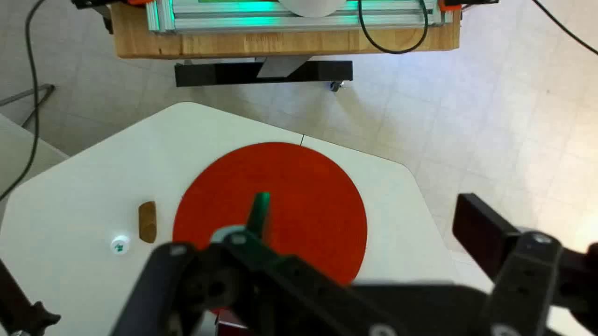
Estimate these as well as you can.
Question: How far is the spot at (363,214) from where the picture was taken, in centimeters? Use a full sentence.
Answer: The range from the camera to the spot at (363,214) is 68.9 cm.

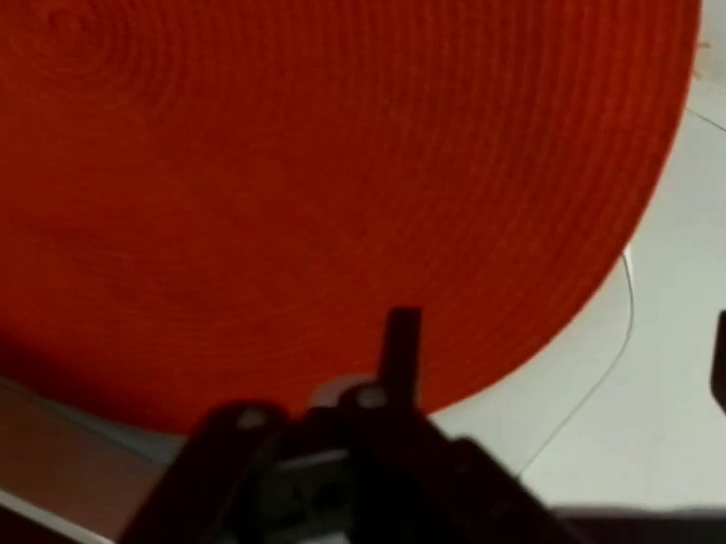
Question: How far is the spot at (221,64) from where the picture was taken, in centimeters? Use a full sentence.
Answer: The range from the camera to the spot at (221,64) is 23.6 cm.

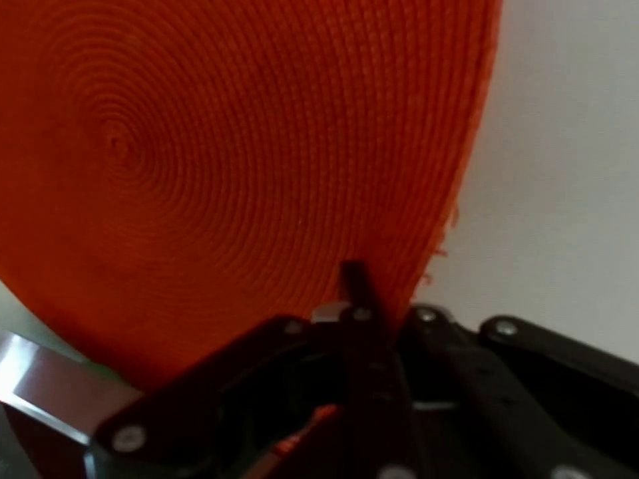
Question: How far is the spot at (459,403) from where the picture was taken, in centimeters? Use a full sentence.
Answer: The range from the camera to the spot at (459,403) is 9.7 cm.

